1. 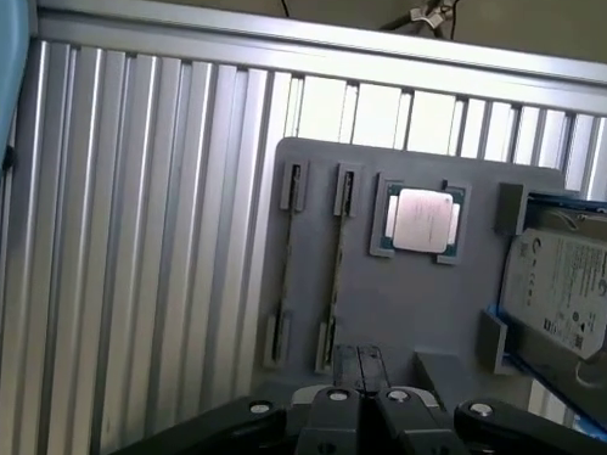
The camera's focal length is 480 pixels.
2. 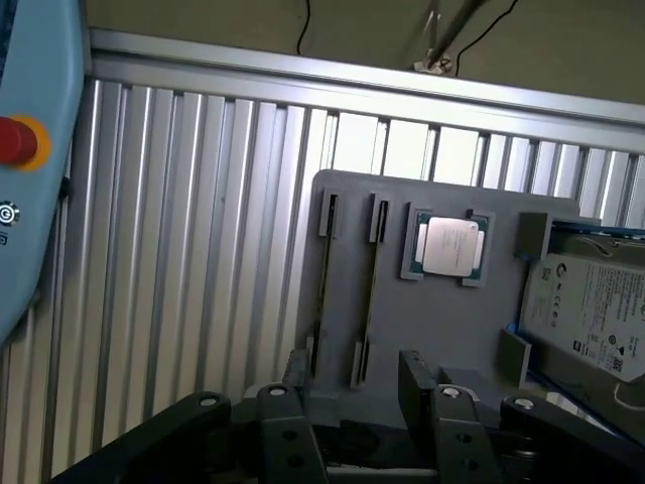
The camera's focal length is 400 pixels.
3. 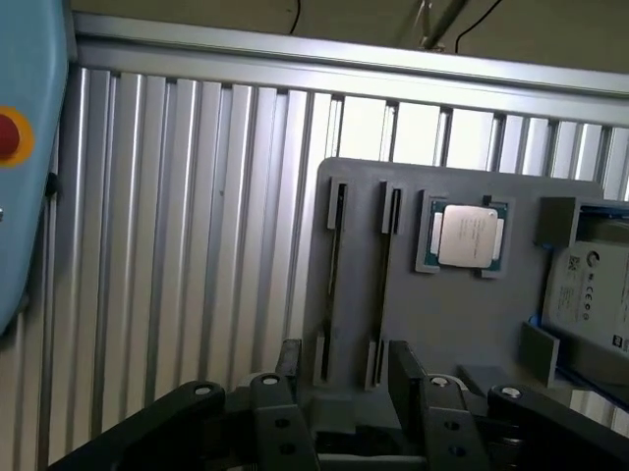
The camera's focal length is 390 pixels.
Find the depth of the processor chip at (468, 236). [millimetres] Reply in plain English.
It's roughly 265 mm from the lens.
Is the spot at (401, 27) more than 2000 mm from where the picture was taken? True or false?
False.
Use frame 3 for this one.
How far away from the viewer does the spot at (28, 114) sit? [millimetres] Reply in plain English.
235 mm, roughly.
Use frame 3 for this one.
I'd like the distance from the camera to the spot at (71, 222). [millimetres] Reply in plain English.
The depth is 285 mm.
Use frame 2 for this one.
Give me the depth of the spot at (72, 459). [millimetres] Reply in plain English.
That's 326 mm.
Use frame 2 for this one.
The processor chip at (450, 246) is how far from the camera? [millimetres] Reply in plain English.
Its depth is about 293 mm.
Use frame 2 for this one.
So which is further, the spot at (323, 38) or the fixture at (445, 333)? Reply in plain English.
That would be the spot at (323, 38).
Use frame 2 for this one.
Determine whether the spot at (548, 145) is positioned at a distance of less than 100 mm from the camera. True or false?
False.
